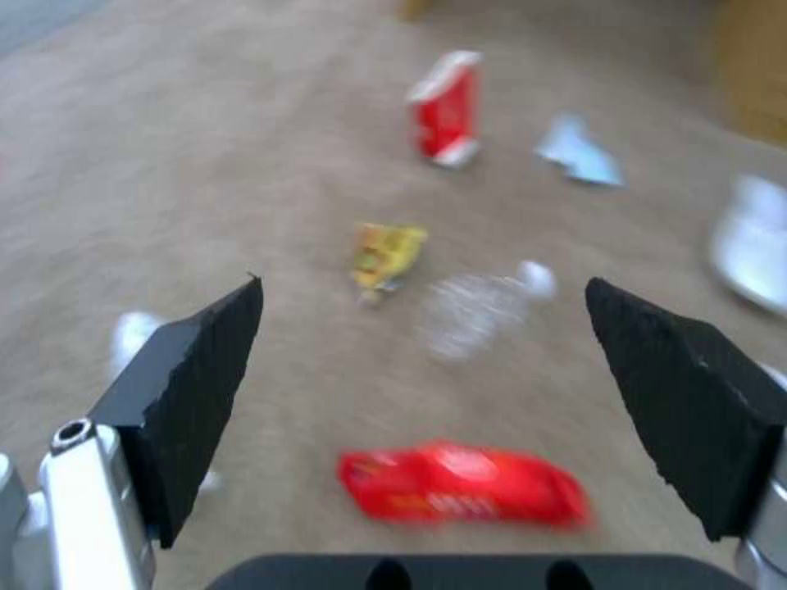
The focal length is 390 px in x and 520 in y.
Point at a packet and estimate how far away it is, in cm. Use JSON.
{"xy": [464, 483], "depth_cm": 33.0}
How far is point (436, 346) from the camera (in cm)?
43.3
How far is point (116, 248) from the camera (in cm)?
47.2
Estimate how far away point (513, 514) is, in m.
0.335
